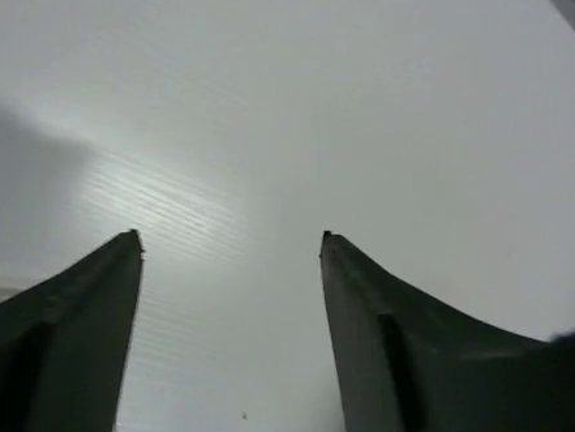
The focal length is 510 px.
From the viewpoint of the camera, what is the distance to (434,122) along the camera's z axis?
1.283 feet

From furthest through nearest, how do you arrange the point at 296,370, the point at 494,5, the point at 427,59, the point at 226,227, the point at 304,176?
the point at 494,5, the point at 427,59, the point at 296,370, the point at 304,176, the point at 226,227

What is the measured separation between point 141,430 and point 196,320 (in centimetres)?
6.8

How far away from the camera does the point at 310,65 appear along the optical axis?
0.32 meters

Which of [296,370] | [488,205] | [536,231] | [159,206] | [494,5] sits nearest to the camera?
[159,206]

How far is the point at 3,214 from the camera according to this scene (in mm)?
230

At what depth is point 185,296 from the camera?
0.963 feet

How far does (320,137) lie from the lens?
33.0 cm

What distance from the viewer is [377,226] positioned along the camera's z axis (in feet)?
1.23

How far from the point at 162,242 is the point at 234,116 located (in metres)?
0.08

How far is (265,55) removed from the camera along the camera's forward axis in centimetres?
29.6

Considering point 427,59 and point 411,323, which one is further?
point 427,59

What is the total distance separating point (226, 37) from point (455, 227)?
249 mm

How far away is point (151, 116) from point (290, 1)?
0.11 m

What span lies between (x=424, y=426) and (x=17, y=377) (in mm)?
55

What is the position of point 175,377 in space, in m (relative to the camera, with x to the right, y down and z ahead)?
(-0.065, 0.093, 0.299)

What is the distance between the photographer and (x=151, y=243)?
275 millimetres

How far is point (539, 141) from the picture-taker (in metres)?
0.48

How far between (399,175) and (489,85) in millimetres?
122

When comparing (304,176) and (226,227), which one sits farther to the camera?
(304,176)

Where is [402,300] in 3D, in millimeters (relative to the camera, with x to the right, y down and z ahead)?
(21, 15, 96)

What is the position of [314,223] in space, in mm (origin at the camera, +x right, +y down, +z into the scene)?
(17, 5, 339)

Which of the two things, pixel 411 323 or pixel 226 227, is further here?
pixel 226 227
